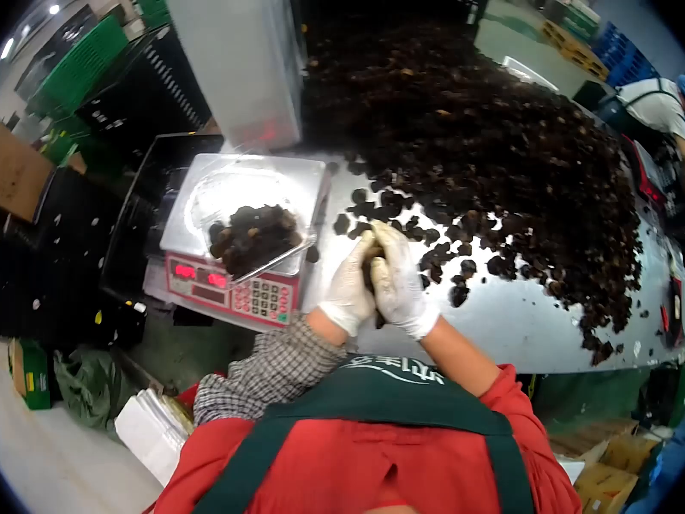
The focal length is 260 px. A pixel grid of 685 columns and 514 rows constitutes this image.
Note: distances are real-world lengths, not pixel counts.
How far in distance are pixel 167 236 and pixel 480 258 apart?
0.65 m

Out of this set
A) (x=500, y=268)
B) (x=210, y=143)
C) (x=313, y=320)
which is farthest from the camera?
(x=210, y=143)

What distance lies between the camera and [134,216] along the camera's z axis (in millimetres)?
725

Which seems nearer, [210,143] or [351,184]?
[351,184]

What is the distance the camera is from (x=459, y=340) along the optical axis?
0.31 m

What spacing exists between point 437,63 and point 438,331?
62.4cm

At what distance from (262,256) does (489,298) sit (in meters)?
0.45

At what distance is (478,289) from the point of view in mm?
491

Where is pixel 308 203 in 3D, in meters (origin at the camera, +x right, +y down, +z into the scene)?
(-0.058, -0.092, 0.439)

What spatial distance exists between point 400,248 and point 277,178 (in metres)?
0.26

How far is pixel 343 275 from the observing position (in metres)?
0.31

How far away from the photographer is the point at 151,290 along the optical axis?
0.77 metres

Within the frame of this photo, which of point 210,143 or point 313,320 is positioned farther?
point 210,143

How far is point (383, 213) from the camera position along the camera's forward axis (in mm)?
537

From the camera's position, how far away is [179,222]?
1.431 feet

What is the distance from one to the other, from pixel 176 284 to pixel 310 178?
1.147 ft

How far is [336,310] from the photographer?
314mm

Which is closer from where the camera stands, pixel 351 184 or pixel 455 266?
pixel 455 266

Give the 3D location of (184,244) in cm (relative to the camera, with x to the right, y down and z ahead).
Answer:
(-29.2, -2.4, 42.2)

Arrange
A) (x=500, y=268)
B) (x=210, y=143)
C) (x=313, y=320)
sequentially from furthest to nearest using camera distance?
(x=210, y=143), (x=500, y=268), (x=313, y=320)

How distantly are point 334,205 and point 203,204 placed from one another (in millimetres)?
270

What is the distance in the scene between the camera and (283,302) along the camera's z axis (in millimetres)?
444

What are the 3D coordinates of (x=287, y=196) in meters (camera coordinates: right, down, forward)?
(-0.093, -0.104, 0.435)
